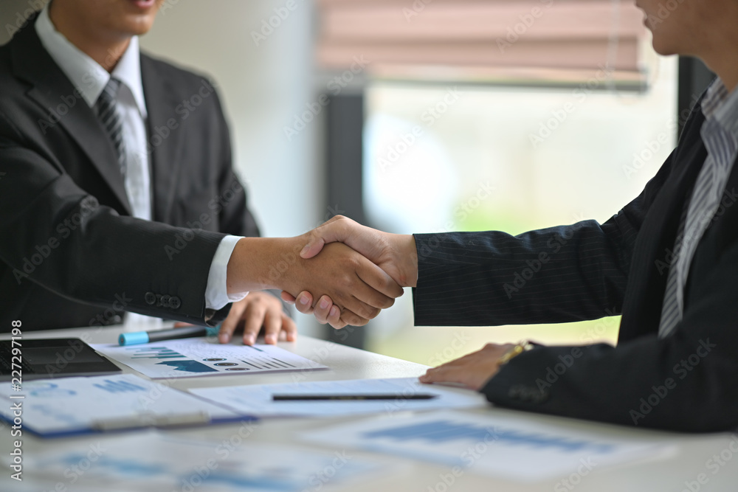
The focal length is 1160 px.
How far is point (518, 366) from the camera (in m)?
1.047
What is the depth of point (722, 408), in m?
0.990
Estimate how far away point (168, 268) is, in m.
1.285
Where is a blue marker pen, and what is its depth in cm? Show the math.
Position in the image: (167, 335)
Opposite edges: (118, 339), (220, 328)
Size in the image = √((220 - 118)² + (339 - 328)²) = 103 px
Physical size ≈ 12.0 cm
Depth = focal length × physical size / size in the image = 1160 × 12.0 / 103 = 135.1 cm
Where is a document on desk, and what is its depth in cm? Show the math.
Position in the image: (490, 443)
Opposite edges: (304, 434), (667, 452)
Size in the image = √((667 - 304)² + (452 - 434)²) = 363 px
Physical size ≈ 29.7 cm
Depth = focal length × physical size / size in the image = 1160 × 29.7 / 363 = 94.9 cm
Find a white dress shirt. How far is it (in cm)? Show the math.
Position in the image: (132, 140)
Opposite edges: (48, 7), (216, 308)
Size in the image = √((216 - 48)² + (308 - 7)²) = 345 px
Physical size ≈ 48.4 cm
Depth = focal length × physical size / size in the image = 1160 × 48.4 / 345 = 162.7 cm
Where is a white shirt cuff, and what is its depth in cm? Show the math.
Position in the image: (221, 276)
Opposite edges: (217, 310), (226, 236)
Size in the image = √((226 - 217)² + (310 - 236)²) = 75 px
Physical size ≈ 8.3 cm
Depth = focal length × physical size / size in the image = 1160 × 8.3 / 75 = 128.4 cm
